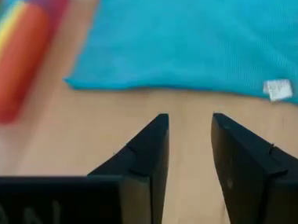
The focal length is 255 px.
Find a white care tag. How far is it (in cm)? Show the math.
Location: (277, 89)
Opposite edges: (277, 79), (277, 101)
Size in the image = 101 - 79 = 22 px
Real size ≈ 2.2 cm
Depth = focal length * real size / size in the image = 255 * 2.2 / 22 = 25.5 cm
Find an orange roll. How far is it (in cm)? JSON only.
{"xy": [17, 51], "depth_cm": 33.1}
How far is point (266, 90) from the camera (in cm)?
26.1
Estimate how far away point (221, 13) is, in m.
0.322
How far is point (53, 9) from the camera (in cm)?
39.5
